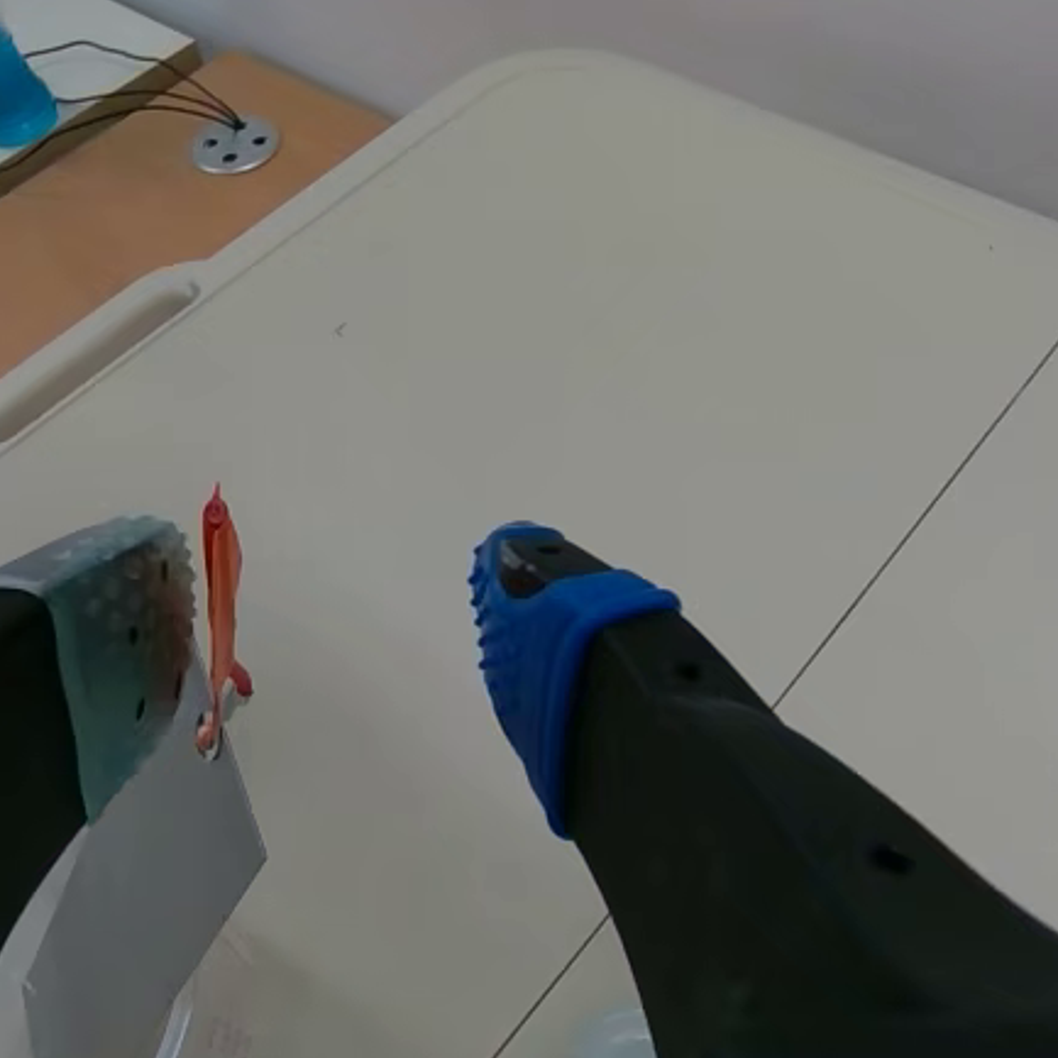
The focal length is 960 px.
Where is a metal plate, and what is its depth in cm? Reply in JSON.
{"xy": [221, 150], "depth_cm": 78.1}
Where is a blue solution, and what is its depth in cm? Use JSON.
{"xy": [8, 98], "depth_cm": 78.9}
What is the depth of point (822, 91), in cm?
51.7
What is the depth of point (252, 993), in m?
0.240
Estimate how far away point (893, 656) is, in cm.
27.0
